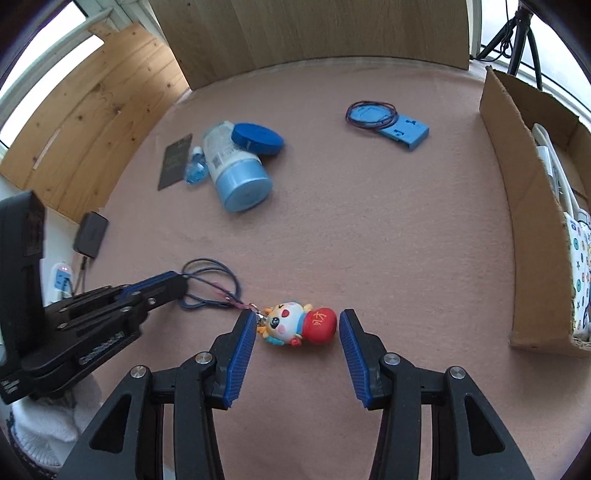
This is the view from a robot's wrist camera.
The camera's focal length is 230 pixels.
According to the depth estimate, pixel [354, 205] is 161 millimeters from the camera.
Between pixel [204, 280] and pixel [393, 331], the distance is 145 millimeters.
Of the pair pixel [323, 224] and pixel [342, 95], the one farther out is pixel [342, 95].
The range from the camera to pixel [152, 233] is 219 millimeters.
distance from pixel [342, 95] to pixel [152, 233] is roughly 270 millimeters
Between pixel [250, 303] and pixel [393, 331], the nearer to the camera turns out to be pixel [393, 331].
